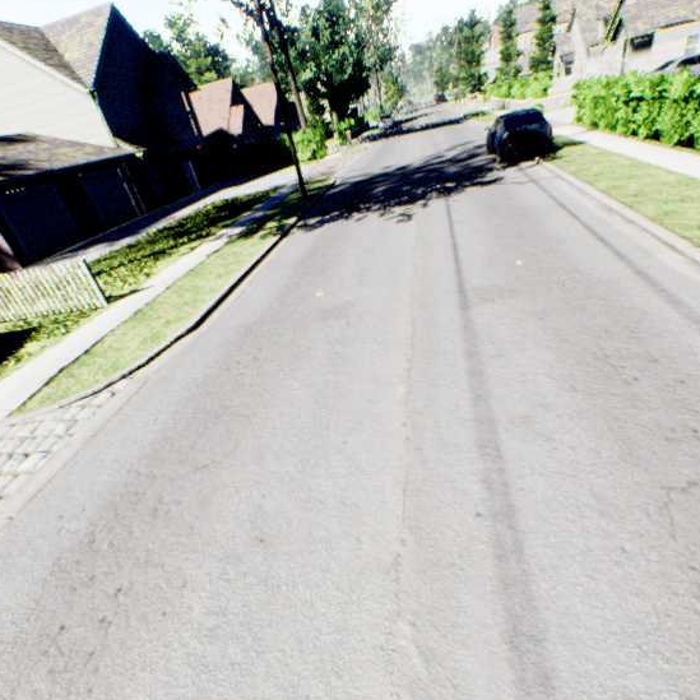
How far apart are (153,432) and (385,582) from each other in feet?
12.4

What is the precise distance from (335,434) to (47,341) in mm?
8543

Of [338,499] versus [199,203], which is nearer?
[338,499]

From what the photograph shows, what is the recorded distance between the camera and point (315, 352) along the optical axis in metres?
6.38

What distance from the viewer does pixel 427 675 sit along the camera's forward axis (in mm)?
2465

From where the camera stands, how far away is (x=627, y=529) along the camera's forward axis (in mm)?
2985

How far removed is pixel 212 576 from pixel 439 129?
40759mm

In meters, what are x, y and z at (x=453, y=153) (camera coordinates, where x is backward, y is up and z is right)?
(-22.05, 10.31, 5.48)

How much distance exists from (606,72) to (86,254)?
159 ft

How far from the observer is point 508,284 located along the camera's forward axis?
7076mm

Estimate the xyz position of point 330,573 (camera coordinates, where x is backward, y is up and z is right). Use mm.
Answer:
(-3179, -1789, -149)

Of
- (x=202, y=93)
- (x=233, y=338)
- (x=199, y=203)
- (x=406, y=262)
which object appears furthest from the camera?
(x=202, y=93)

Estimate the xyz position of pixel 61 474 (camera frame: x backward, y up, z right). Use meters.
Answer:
(-4.98, -1.55, -3.54)

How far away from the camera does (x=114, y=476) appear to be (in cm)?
477

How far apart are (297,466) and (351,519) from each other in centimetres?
96

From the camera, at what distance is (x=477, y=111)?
148 feet

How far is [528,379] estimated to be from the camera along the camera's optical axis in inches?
187

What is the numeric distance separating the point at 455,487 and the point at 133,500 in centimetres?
340

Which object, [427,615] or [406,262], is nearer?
[427,615]

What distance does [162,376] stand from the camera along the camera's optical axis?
673 cm

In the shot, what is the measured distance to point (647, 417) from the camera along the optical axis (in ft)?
12.7

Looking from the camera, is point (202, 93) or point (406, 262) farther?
point (202, 93)

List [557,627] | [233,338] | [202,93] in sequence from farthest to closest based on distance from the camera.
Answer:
[202,93] → [233,338] → [557,627]
